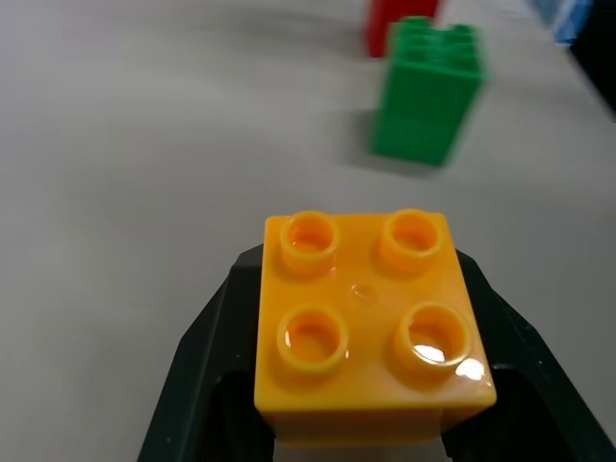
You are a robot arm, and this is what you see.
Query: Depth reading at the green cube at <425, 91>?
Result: 121 millimeters
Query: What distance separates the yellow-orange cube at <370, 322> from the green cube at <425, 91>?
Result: 89 millimeters
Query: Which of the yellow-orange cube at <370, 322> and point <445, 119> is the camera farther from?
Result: point <445, 119>
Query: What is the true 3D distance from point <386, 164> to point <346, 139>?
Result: 19 millimeters
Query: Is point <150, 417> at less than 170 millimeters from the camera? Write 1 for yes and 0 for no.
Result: 1
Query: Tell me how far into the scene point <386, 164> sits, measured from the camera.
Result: 141 millimeters
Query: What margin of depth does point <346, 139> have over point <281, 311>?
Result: 86 millimeters
